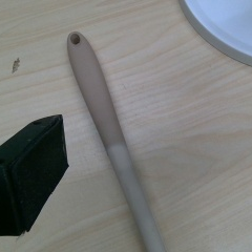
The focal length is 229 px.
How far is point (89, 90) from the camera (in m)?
0.189
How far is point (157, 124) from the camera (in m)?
0.194
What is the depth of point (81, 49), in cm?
20.0
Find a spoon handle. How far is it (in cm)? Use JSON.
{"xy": [106, 121], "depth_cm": 17.8}
